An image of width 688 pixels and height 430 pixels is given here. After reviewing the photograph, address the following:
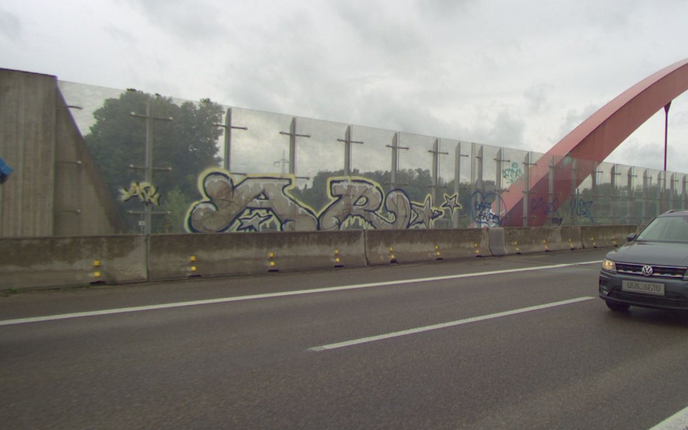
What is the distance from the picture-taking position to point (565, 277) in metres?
11.9

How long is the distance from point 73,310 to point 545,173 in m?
20.6

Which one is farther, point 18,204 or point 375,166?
point 375,166

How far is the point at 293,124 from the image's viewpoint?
15.5 meters

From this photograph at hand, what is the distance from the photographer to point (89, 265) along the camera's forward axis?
11507 mm

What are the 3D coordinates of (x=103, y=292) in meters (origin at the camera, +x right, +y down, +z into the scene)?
(-4.40, 1.38, 10.08)

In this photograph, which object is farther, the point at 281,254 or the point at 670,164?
the point at 670,164

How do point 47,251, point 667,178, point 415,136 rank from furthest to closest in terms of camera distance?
point 667,178
point 415,136
point 47,251

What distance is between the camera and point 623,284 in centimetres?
739

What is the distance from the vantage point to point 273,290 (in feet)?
33.6

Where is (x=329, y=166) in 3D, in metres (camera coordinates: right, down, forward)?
(-0.41, -1.40, 15.86)

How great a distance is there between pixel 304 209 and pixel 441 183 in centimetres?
583

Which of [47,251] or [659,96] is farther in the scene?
[659,96]

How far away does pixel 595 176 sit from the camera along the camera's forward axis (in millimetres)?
25414

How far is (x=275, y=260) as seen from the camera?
13.8m

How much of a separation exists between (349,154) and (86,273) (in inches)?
320

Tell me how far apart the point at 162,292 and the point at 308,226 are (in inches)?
235

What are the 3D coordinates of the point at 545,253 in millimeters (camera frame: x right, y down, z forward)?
(7728, 1432, 19442)

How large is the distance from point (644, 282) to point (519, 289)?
3.03m

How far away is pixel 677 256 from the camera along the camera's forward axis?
699 centimetres

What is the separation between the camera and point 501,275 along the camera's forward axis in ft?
41.4

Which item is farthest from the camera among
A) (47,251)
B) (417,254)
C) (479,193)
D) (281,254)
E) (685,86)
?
(685,86)

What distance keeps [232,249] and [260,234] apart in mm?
815
